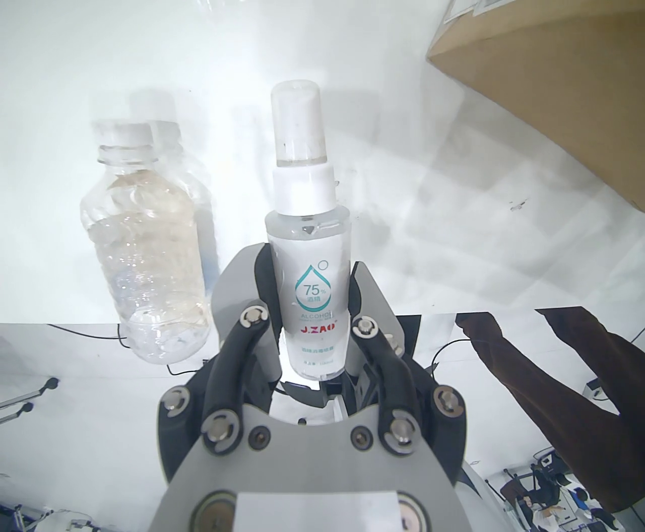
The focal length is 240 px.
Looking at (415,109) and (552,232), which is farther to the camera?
(552,232)

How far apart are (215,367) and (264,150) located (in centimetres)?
15.1

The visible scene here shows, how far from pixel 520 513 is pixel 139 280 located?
5.590 metres

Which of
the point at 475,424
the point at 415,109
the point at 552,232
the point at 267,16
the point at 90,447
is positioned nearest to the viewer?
the point at 267,16

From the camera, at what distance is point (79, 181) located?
171 millimetres

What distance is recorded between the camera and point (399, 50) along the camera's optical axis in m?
0.144

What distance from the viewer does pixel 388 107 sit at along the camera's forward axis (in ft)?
0.533

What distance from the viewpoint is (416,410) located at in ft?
0.219

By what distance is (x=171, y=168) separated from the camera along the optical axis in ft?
0.567

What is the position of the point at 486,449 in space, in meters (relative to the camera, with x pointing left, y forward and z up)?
(-1.971, 2.572, -2.070)

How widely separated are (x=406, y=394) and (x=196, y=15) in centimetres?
21.4

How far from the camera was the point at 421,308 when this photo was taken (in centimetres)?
27.7

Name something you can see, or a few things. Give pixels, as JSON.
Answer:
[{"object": "crinkled clear plastic water bottle", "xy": [146, 263]}, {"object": "clear glossy plastic spray bottle", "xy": [309, 243]}]

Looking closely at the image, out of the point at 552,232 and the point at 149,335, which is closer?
the point at 149,335

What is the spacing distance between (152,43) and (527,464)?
227.13 inches

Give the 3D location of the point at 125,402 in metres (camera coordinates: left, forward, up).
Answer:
(1.108, 1.340, -0.784)

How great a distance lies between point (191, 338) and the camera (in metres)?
0.202

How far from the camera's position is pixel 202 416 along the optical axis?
7.0 centimetres
